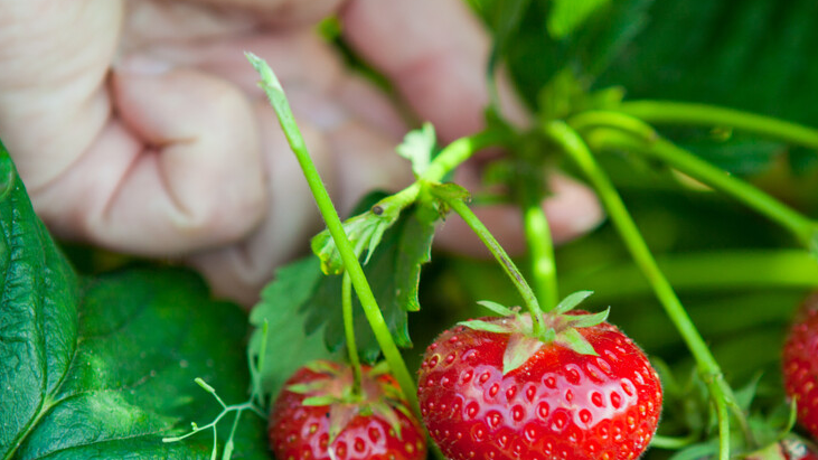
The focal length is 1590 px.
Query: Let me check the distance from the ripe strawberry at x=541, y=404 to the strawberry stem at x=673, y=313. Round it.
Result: around 0.03m
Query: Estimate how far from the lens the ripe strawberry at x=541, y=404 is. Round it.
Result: around 0.20m
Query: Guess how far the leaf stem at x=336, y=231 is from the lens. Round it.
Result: around 0.20m
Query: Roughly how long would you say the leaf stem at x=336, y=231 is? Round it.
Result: around 0.05m
